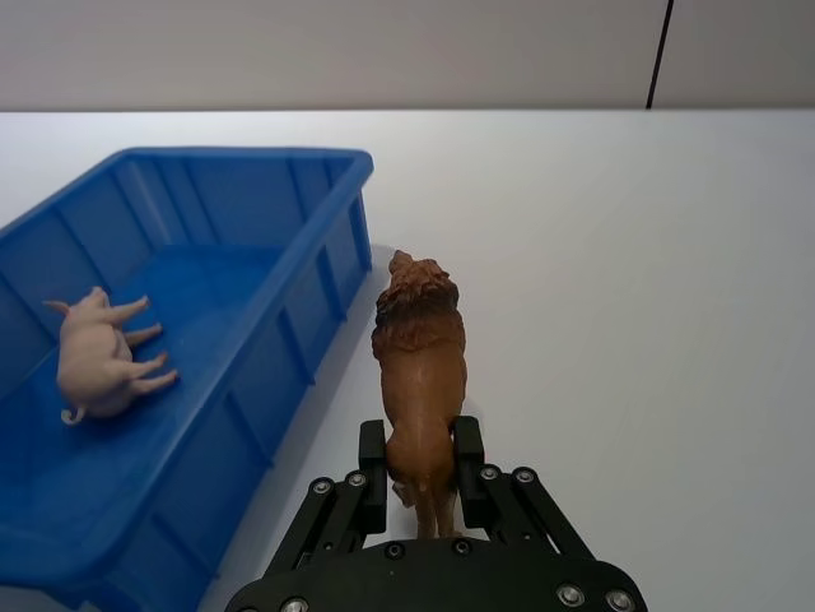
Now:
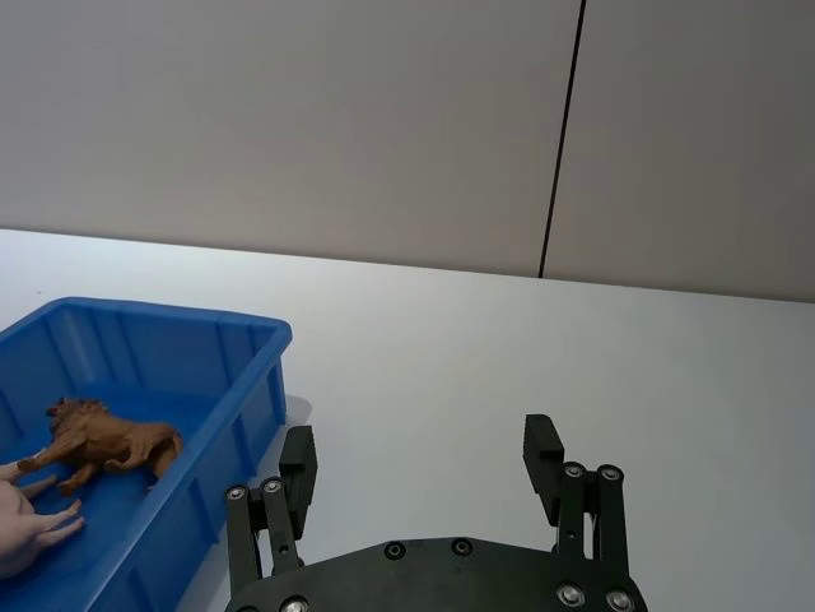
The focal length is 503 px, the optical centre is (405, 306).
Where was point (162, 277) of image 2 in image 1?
[227, 142]
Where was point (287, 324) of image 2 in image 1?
[366, 154]
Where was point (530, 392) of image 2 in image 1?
[651, 229]
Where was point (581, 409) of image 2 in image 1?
[716, 245]
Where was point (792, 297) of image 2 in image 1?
out of view
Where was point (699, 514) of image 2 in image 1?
out of view
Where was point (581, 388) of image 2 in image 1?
[714, 222]
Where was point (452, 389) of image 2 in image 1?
[557, 231]
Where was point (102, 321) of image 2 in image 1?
[170, 175]
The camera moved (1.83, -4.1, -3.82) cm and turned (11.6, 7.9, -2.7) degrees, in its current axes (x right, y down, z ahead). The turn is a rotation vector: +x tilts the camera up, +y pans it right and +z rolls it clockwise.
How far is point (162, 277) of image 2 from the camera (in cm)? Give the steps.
In image 1: (227, 142)
Lens distortion: small
Corrected for the turn = (227, 142) rotated by (-11.6, -7.9, 2.7) degrees = (161, 233)
Parallax in y = 233 - 277 = -44 px
Pixels from centre = 233 - 306 = -73 px
Depth = (focal length * move down - pixels from centre * move ahead) / parallax = (503 * (-4.1) - (-73) * (-3.82)) / (-44) = (-2062.3 - 278.86) / (-44) = -2341.16 / (-44) = 53.2 cm
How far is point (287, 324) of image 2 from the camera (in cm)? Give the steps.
In image 1: (366, 154)
Lens distortion: small
Corrected for the turn = (366, 154) rotated by (-11.6, -7.9, 2.7) degrees = (303, 255)
Parallax in y = 255 - 324 = -69 px
Pixels from centre = 255 - 306 = -51 px
Depth = (focal length * move down - pixels from centre * move ahead) / parallax = (503 * (-4.1) - (-51) * (-3.82)) / (-69) = (-2062.3 - 194.82) / (-69) = -2257.12 / (-69) = 32.7 cm
